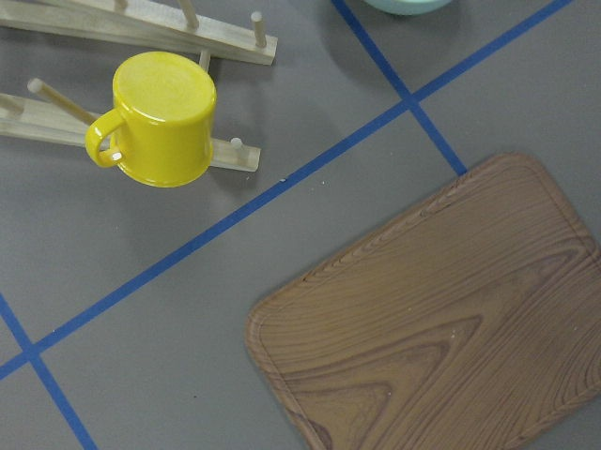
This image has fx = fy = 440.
<question>Give a pixel on the yellow cup, and its distance along the optical axis in millimeters.</question>
<answer>column 162, row 120, 272 mm</answer>
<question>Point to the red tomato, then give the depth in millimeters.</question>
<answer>not in view</answer>
<question>Tell me the distance from the viewpoint to point column 1, row 340. (Unit: millimeters)</question>
<answer>368</answer>
